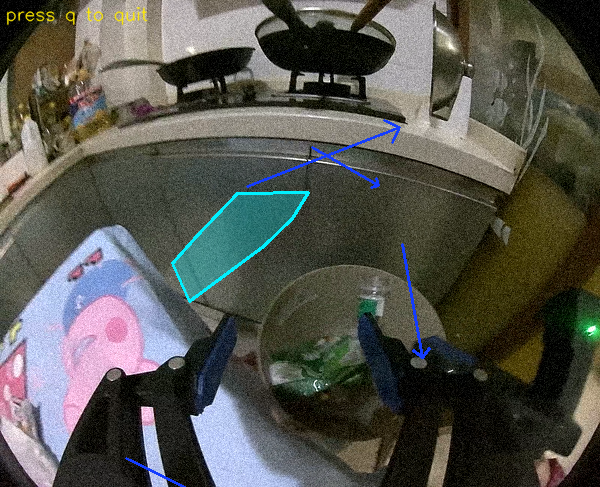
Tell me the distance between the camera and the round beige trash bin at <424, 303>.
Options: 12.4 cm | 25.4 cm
25.4 cm
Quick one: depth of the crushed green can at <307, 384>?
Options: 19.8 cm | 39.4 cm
19.8 cm
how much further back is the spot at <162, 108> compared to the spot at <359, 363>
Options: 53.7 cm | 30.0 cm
30.0 cm
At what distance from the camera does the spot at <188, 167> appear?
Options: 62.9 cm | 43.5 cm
43.5 cm
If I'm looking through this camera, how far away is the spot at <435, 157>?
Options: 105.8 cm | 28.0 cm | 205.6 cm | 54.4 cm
28.0 cm
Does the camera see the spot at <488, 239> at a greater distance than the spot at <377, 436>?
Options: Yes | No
Yes
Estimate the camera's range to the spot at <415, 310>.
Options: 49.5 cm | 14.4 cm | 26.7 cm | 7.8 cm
26.7 cm
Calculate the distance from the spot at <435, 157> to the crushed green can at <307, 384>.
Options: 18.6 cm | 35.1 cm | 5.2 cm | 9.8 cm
35.1 cm
